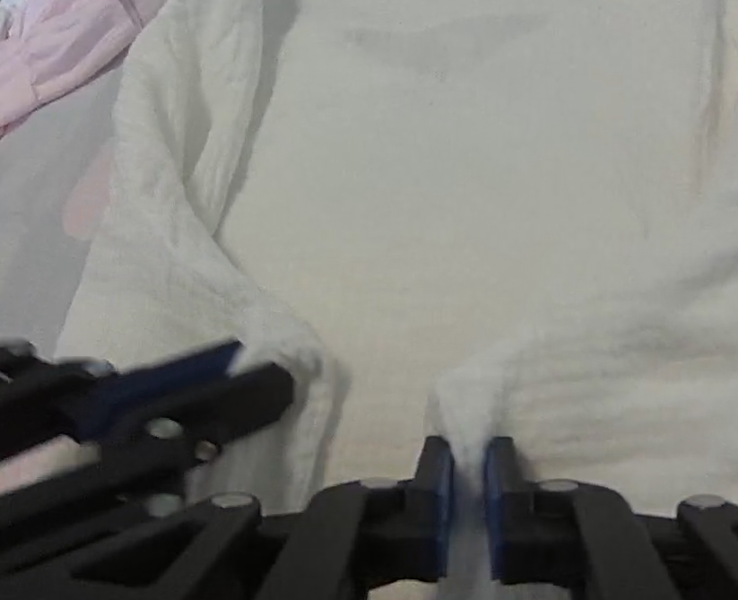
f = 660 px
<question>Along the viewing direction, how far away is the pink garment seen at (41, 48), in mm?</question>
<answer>382 millimeters.</answer>
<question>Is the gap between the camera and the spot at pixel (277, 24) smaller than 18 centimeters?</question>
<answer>No</answer>
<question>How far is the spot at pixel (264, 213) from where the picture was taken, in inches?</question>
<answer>Estimated at 10 inches.</answer>
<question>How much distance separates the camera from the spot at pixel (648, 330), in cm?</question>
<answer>Around 13 centimeters.</answer>
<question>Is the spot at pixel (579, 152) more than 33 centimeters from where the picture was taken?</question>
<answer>No</answer>
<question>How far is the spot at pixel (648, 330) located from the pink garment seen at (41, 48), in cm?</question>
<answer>Looks like 41 centimeters.</answer>
